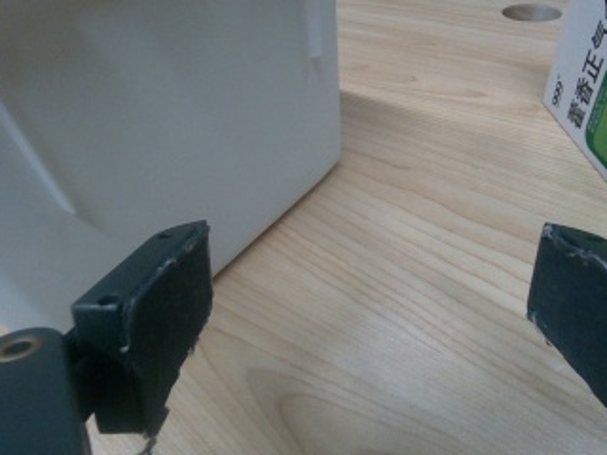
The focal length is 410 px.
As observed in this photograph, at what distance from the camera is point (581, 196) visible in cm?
18.5

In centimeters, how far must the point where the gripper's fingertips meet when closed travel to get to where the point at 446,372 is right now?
5.8

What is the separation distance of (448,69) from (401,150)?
0.11 metres

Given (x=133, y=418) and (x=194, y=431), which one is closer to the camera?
(x=133, y=418)

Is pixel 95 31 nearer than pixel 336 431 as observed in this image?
Yes

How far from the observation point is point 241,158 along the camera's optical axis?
0.16 m

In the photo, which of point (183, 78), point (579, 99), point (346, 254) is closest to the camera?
point (183, 78)

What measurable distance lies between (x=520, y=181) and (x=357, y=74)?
0.502ft

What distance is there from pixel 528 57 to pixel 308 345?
0.28 meters

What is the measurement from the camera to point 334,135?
0.20 m

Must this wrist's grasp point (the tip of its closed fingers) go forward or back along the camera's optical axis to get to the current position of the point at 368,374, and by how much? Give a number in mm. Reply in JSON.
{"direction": "forward", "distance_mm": 26}

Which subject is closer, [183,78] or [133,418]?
[133,418]

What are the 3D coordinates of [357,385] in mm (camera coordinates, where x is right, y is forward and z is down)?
(18, 136, 53)

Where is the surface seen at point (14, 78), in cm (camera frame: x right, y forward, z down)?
(-6.2, 9.3, -3.2)

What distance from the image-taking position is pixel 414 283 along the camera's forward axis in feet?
0.53

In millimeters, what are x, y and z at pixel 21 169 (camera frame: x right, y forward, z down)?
(-67, 102, -14)

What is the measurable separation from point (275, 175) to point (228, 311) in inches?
2.37

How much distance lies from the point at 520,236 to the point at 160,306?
15.6 centimetres

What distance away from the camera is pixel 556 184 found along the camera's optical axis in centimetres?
19.2

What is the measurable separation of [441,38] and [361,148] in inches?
6.75

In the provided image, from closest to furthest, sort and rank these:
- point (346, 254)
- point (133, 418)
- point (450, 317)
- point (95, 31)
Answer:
point (133, 418)
point (95, 31)
point (450, 317)
point (346, 254)

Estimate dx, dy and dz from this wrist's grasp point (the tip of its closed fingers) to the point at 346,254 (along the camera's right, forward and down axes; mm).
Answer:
(3, 66, 5)

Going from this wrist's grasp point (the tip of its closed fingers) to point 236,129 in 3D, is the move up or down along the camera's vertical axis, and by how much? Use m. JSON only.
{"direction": "up", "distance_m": 0.042}

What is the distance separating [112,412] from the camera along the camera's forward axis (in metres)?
0.07

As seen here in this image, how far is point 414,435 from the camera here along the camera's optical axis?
12.3 cm

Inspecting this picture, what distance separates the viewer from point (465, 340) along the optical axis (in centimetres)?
14.2

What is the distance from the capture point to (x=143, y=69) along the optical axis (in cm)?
11.5
